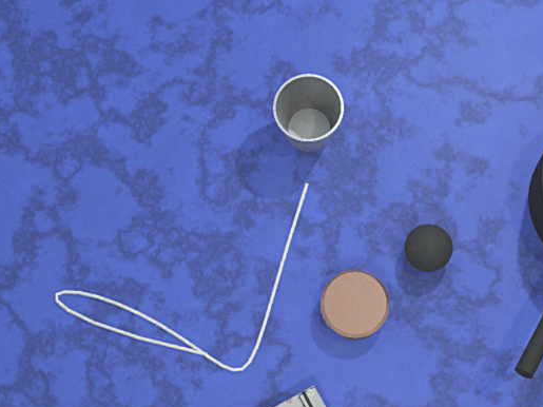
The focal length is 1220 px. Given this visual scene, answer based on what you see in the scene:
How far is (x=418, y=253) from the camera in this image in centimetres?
149.0

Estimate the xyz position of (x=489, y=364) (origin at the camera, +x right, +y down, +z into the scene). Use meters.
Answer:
(0.270, 0.199, 1.510)

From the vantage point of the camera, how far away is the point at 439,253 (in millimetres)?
1487

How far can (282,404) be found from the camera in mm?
1471

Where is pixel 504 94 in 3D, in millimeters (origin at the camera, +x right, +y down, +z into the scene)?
(302, -141, 1586)

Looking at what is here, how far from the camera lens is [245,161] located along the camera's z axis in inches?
62.20

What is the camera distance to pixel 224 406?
151.1 centimetres

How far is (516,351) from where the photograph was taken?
151.2 centimetres

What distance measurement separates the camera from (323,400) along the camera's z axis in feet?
4.947

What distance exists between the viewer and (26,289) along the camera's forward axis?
155.4cm

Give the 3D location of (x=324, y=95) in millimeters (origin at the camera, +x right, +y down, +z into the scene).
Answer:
(66, -136, 1538)

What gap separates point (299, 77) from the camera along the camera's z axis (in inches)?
59.14
